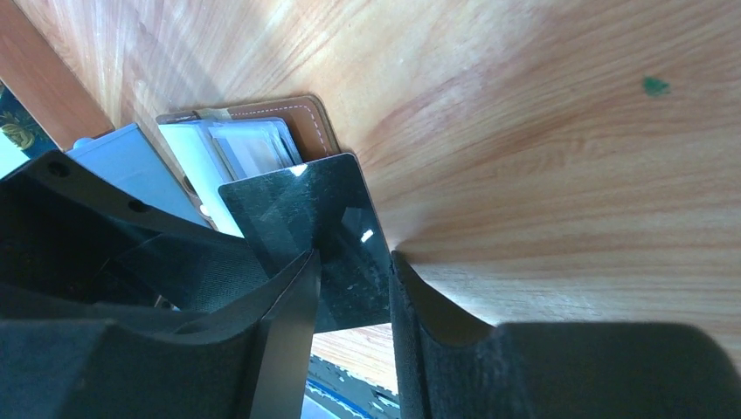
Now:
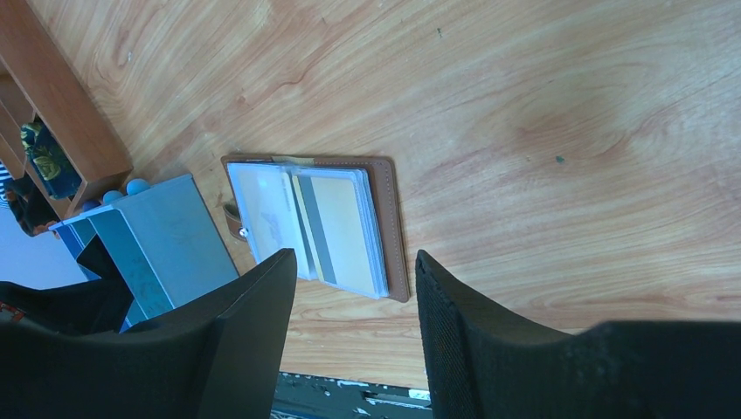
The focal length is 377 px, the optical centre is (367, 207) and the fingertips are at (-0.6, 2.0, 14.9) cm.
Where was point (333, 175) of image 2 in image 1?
[246, 132]
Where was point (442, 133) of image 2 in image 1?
[383, 47]
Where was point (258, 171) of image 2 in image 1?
[183, 134]
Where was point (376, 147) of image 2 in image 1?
[298, 85]
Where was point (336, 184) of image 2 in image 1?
[253, 145]
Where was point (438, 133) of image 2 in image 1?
[376, 47]
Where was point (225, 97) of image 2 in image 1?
[129, 26]
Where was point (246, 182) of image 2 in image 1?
[179, 147]
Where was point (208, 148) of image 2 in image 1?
[148, 102]
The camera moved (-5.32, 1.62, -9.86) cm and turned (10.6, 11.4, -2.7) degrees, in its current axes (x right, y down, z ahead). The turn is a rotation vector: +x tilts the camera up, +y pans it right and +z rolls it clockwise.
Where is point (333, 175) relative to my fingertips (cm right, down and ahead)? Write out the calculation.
Match in image 1: (246, 132)
Lens distortion: small
With the camera's turn undone = (246, 132) rotated by (-10.6, -11.4, 2.7) degrees = (162, 192)
Shift in x = 162 - 333 = -171 px
Pixels from centre = 162 - 367 = -205 px
Depth = (focal length · move right - pixels from centre · move ahead) / shift = (377 · (-5.32) - (-205) · (-9.86)) / (-171) = (-2005.64 - 2021.3) / (-171) = -4026.94 / (-171) = 23.5 cm
Right of the camera = (x - centre x) · depth / focal length = (333 - 367) · 23.5 / 377 = -2.1 cm
Down from the camera = (y - centre y) · depth / focal length = (175 - 207) · 23.5 / 377 = -2.0 cm
From the fingertips = (right, down, depth) - fingertips = (-2.1, -2.0, 23.5) - (-0.6, 2.0, 14.9) = (-1.5, -4.0, 8.6) cm
Between the fingers? no
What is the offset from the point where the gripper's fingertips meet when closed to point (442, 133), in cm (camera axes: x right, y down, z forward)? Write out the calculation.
Match in image 1: (383, 47)
Lens distortion: small
With the camera's turn undone = (383, 47) rotated by (-10.6, -11.4, 2.7) degrees = (314, 122)
Shift in x = 314 - 442 = -128 px
Pixels from centre = 314 - 367 = -53 px
Depth = (focal length · move right - pixels from centre · move ahead) / shift = (377 · (-5.32) - (-53) · (-9.86)) / (-128) = (-2005.64 - 522.58) / (-128) = -2528.22 / (-128) = 19.8 cm
Right of the camera = (x - centre x) · depth / focal length = (442 - 367) · 19.8 / 377 = 3.9 cm
Down from the camera = (y - centre y) · depth / focal length = (133 - 207) · 19.8 / 377 = -3.9 cm
From the fingertips = (right, down, depth) - fingertips = (3.9, -3.9, 19.8) - (-0.6, 2.0, 14.9) = (4.5, -5.9, 4.9) cm
Between the fingers? no
